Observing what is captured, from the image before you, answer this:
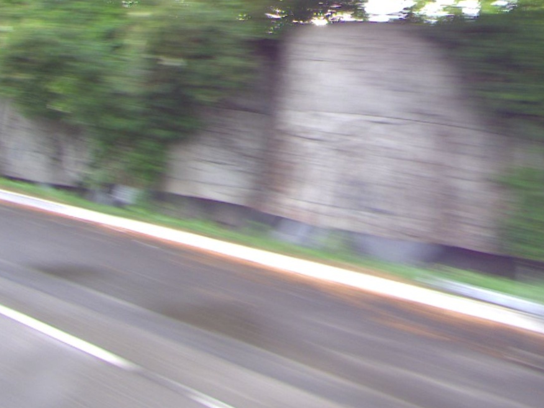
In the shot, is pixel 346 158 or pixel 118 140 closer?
pixel 346 158

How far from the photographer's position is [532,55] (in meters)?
9.12

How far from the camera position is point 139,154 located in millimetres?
13006

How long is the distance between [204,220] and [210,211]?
201 millimetres

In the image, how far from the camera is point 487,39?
28.9 feet

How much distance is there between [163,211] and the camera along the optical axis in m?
12.5

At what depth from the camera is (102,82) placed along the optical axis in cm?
1266

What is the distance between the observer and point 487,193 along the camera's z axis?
971 cm

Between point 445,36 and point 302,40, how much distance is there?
2.86 meters

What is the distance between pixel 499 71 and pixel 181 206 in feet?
21.0

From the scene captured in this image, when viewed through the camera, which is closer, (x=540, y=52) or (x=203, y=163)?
(x=540, y=52)

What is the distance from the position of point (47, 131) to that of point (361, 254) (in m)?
12.7

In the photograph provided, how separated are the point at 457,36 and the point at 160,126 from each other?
6.33 meters

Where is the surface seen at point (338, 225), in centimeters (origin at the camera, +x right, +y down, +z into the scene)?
(111, 35, 1014)

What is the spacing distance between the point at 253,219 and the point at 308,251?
2.17 meters

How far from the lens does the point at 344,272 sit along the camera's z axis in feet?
25.8

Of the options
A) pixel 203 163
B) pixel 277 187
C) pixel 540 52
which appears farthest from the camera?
pixel 203 163

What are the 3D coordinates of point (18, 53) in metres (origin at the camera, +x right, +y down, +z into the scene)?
(-4.30, -2.53, 11.64)

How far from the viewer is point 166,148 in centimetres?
1293

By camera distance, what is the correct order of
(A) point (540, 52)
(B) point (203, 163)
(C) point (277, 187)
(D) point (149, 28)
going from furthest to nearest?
(B) point (203, 163) > (C) point (277, 187) > (D) point (149, 28) > (A) point (540, 52)

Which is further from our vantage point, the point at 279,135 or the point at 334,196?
the point at 279,135

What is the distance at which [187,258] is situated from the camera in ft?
28.4

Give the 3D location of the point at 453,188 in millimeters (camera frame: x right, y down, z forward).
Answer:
(2931, -228, 9634)
